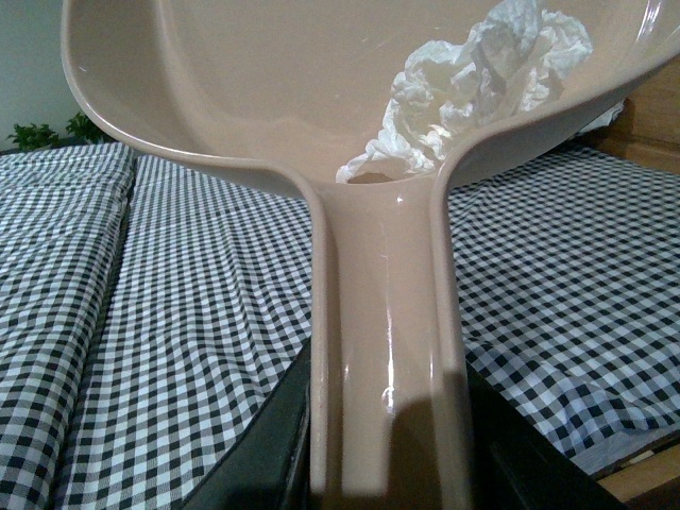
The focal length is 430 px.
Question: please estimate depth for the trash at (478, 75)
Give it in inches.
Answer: 5.1 in

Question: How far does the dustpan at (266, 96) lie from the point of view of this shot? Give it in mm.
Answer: 189 mm

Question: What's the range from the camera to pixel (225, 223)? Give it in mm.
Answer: 901 mm

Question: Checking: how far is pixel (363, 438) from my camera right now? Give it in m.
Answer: 0.074 m

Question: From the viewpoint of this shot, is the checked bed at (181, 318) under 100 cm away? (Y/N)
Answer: Y

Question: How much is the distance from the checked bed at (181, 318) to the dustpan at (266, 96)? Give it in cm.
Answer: 49.3 cm

